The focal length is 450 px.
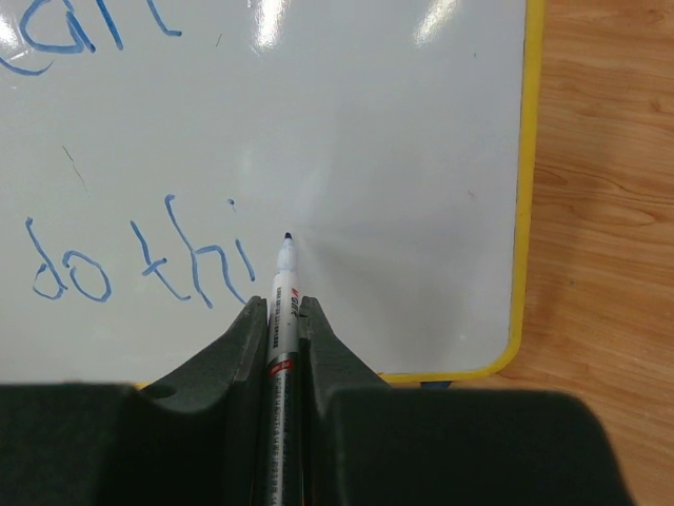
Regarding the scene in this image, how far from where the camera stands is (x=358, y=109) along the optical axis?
0.559 ft

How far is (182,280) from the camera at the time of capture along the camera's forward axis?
0.724 feet

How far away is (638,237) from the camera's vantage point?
0.898 feet

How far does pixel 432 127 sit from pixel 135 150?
0.12m

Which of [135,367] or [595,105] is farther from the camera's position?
[595,105]

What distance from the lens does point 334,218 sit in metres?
0.20

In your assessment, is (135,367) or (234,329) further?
(135,367)

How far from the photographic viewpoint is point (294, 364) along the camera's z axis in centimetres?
10.8

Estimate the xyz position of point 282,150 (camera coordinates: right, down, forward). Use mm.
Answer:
(-22, -41, 181)

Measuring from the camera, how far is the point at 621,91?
311 mm

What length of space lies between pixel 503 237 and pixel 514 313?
0.04 meters

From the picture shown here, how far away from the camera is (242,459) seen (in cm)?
7.9

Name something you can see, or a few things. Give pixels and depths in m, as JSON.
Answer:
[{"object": "marker", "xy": [285, 276], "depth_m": 0.158}]

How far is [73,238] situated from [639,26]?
388mm

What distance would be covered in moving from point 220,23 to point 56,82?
0.07 m

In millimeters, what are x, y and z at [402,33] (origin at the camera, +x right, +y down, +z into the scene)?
(22, -75, 156)

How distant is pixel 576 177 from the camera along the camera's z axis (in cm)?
29.5
